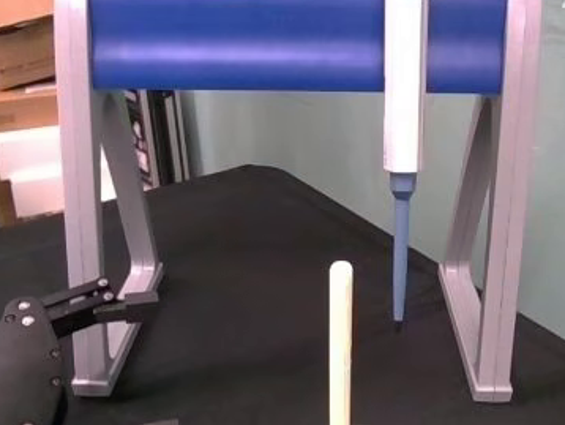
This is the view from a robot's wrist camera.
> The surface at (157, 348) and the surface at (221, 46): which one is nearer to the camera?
the surface at (221, 46)
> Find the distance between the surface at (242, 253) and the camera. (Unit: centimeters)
61.8 cm
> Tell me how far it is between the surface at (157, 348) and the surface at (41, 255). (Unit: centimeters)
19.7 cm
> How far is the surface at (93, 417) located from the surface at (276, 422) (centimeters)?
12.6 cm
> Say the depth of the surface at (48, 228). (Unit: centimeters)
66.5 cm
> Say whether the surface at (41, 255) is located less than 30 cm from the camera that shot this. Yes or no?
no
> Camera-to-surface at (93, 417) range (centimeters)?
42.7 cm
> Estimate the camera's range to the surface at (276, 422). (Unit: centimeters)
41.8 cm
